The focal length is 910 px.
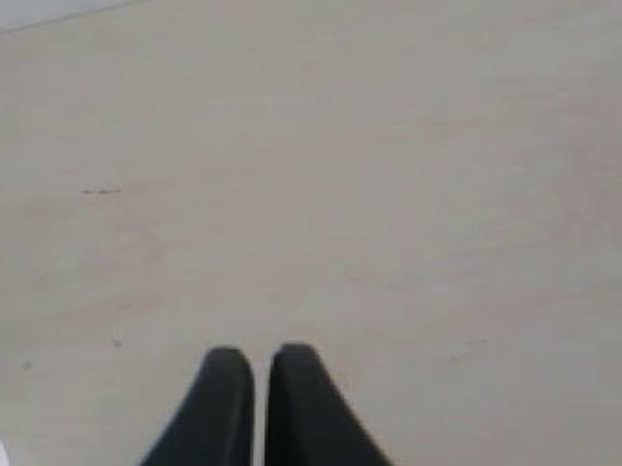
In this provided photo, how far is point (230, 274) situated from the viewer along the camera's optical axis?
409mm

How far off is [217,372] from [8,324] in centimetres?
33.2

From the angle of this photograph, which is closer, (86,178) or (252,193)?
(252,193)

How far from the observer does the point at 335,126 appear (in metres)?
0.485

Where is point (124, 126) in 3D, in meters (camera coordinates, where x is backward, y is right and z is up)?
(-0.531, -0.110, 0.063)

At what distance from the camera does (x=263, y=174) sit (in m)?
0.464

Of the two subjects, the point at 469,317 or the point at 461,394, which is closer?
the point at 461,394

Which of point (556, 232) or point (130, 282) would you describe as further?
point (130, 282)

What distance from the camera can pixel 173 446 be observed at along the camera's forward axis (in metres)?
0.091

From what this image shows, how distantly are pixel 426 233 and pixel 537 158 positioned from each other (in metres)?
0.070

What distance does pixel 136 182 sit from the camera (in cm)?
48.2

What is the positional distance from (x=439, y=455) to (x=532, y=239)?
0.113 meters

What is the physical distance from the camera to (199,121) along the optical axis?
51.7 centimetres

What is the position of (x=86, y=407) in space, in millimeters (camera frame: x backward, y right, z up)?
(-366, -90, -69)

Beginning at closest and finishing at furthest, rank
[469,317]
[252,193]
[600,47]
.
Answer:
[469,317] < [252,193] < [600,47]

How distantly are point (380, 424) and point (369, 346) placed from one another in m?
0.037

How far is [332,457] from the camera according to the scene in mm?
90

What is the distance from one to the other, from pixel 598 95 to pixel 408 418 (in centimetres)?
21.4

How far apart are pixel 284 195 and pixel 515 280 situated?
4.96 inches

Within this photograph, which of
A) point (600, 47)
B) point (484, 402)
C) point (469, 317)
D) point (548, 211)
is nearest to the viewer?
point (484, 402)

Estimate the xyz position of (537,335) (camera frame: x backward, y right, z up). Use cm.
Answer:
(-34.8, 8.4, -3.8)

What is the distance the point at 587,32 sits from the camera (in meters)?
0.504

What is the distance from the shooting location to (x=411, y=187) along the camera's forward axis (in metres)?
0.432
